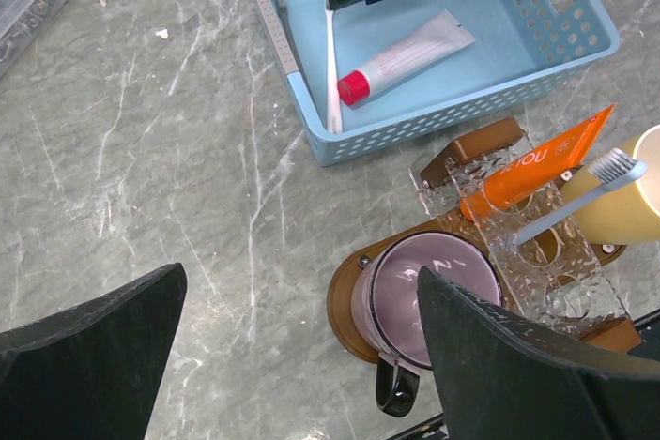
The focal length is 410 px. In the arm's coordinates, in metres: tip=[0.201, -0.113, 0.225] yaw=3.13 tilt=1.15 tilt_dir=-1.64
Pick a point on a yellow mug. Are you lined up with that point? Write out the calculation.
Yellow mug: pixel (636, 220)
Spot straight below the gripper: (278, 310)
Gap right in the picture ≈ 0.251 m
Gap up in the picture ≈ 0.061 m
Picture right, in the arm's axes = (cos(yaw), sin(yaw)) = (cos(3.13), sin(3.13)) = (-1.000, 0.012)
Picture up, in the arm's axes = (-sin(yaw), cos(yaw)) = (-0.012, -1.000)
Move = gap right × picture right + gap up × picture up = 0.251 × (-1.000, 0.012) + 0.061 × (-0.012, -1.000) = (-0.252, -0.058) m
New position = tip + move = (0.201, -0.113) + (-0.252, -0.058) = (-0.051, -0.171) m
Distance to move = √((-0.252)² + (-0.058)²) = 0.259 m
Lined up (within 0.02 m)? 0.259 ≥ 0.02, so no
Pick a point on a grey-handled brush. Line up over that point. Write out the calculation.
Grey-handled brush: pixel (614, 168)
Spot straight below the gripper: (278, 310)
Gap right in the picture ≈ 0.149 m
Gap up in the picture ≈ 0.057 m
Picture right, in the arm's axes = (cos(yaw), sin(yaw)) = (cos(3.13), sin(3.13)) = (-1.000, 0.012)
Picture up, in the arm's axes = (-sin(yaw), cos(yaw)) = (-0.012, -1.000)
Move = gap right × picture right + gap up × picture up = 0.149 × (-1.000, 0.012) + 0.057 × (-0.012, -1.000) = (-0.150, -0.055) m
New position = tip + move = (0.201, -0.113) + (-0.150, -0.055) = (0.051, -0.168) m
Distance to move = √((-0.150)² + (-0.055)²) = 0.160 m
Lined up before the move (within 0.02 m)? 0.160 ≥ 0.02, so no
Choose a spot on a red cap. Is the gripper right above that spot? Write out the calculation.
Red cap: pixel (354, 84)
Spot straight below the gripper: (278, 310)
Gap right in the picture ≈ 0.063 m
Gap up in the picture ≈ 0.207 m
Picture right, in the arm's axes = (cos(yaw), sin(yaw)) = (cos(3.13), sin(3.13)) = (-1.000, 0.012)
Picture up, in the arm's axes = (-sin(yaw), cos(yaw)) = (-0.012, -1.000)
Move = gap right × picture right + gap up × picture up = 0.063 × (-1.000, 0.012) + 0.207 × (-0.012, -1.000) = (-0.065, -0.206) m
New position = tip + move = (0.201, -0.113) + (-0.065, -0.206) = (0.136, -0.319) m
Distance to move = √((-0.065)² + (-0.206)²) = 0.216 m
Lined up (within 0.02 m)? 0.216 ≥ 0.02, so no
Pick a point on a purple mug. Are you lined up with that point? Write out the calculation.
Purple mug: pixel (371, 304)
Spot straight below the gripper: (278, 310)
Gap right in the picture ≈ 0.054 m
Gap up in the picture ≈ -0.001 m
Picture right, in the arm's axes = (cos(yaw), sin(yaw)) = (cos(3.13), sin(3.13)) = (-1.000, 0.012)
Picture up, in the arm's axes = (-sin(yaw), cos(yaw)) = (-0.012, -1.000)
Move = gap right × picture right + gap up × picture up = 0.054 × (-1.000, 0.012) + (-0.001) × (-0.012, -1.000) = (-0.054, 0.002) m
New position = tip + move = (0.201, -0.113) + (-0.054, 0.002) = (0.147, -0.111) m
Distance to move = √((-0.054)² + 0.002²) = 0.054 m
Lined up (within 0.02 m)? 0.054 ≥ 0.02, so no
